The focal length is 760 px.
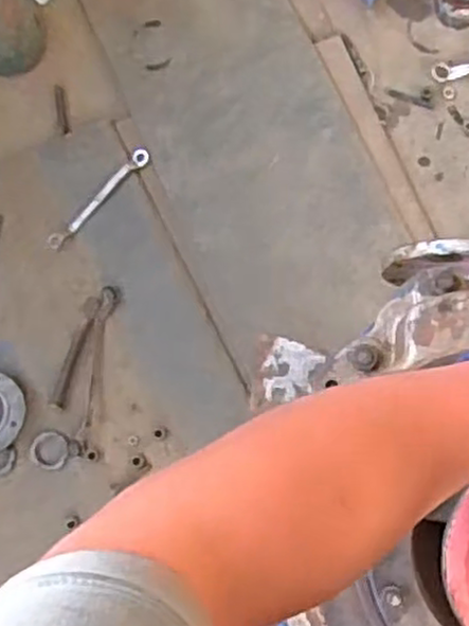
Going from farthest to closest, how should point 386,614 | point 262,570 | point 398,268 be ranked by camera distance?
point 398,268 → point 386,614 → point 262,570

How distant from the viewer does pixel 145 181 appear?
1.522m

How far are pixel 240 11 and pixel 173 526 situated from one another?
1.482 metres

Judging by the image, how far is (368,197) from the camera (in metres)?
1.463

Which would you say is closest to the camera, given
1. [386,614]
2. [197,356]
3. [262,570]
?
[262,570]

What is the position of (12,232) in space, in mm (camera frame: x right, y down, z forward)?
(-428, -151, 1527)

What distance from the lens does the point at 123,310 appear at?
4.734 ft

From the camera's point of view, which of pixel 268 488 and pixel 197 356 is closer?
pixel 268 488

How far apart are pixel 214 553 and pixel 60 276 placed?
1.252 m

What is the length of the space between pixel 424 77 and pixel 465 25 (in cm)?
13.8

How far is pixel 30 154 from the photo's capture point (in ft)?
5.141

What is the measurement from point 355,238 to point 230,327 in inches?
11.61

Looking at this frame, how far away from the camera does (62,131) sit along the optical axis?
157.9 cm

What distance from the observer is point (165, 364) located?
142.5 cm

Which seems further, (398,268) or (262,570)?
(398,268)

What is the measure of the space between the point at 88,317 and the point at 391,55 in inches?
31.04

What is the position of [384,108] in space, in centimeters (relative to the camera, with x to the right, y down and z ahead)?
(29.8, -39.8, 151.1)

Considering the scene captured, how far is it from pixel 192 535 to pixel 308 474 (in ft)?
0.181

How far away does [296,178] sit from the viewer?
148.2cm

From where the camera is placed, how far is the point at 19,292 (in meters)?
1.487

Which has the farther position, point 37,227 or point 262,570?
point 37,227

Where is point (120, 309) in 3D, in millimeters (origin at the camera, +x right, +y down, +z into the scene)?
(-211, -2, 1444)

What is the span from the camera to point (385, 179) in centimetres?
146.7
